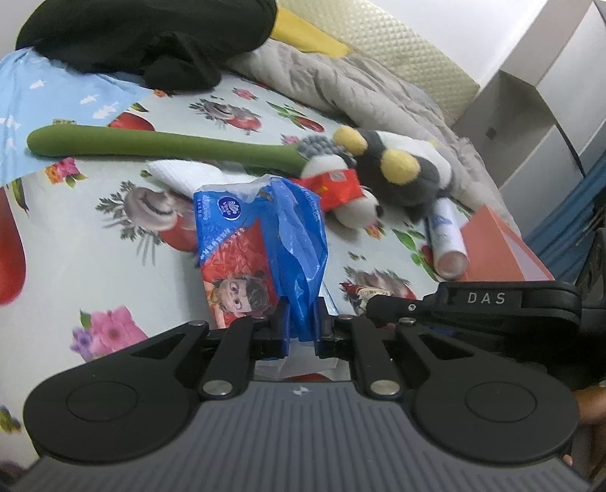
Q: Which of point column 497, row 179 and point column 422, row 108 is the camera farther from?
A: Point column 497, row 179.
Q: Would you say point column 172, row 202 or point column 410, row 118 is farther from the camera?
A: Point column 410, row 118.
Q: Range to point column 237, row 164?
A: Roughly 34.7cm.
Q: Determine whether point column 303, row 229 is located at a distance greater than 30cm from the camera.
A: No.
